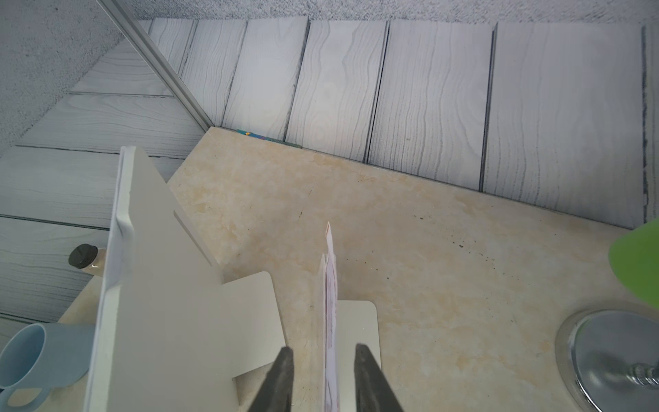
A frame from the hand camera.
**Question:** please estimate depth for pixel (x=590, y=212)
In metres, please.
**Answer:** About 0.356 m

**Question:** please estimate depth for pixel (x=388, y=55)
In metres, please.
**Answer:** About 0.346 m

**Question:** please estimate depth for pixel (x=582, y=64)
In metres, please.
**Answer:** About 0.255 m

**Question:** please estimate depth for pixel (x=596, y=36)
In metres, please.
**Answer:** About 0.239 m

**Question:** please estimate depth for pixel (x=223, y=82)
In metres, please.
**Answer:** About 0.536 m

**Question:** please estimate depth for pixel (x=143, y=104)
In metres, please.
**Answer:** About 0.566 m

